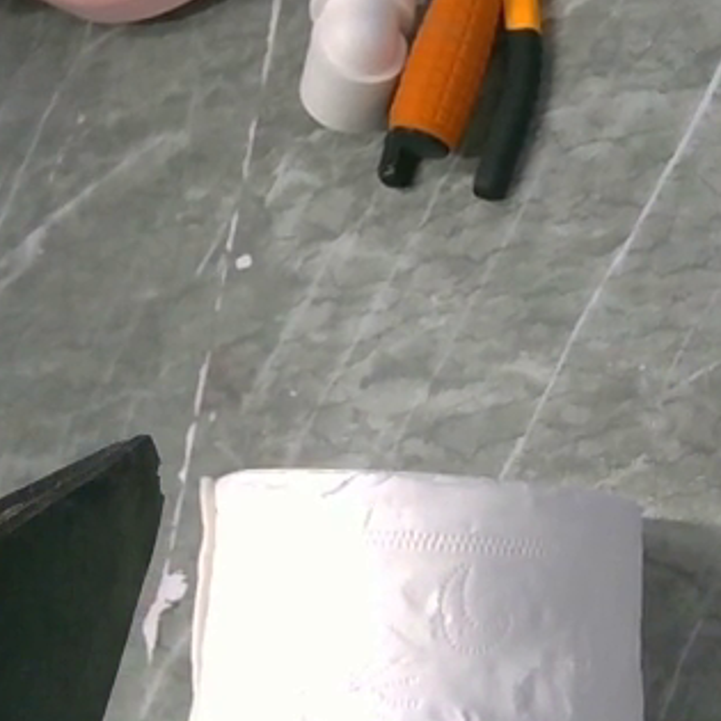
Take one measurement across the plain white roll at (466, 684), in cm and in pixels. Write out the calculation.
Real size ≈ 10.6 cm
Endpoints: (193, 684), (642, 684)
Size in pixels = 642 - 193 = 449 px
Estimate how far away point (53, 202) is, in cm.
44.3
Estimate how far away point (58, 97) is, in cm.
46.0
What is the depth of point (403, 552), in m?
0.211
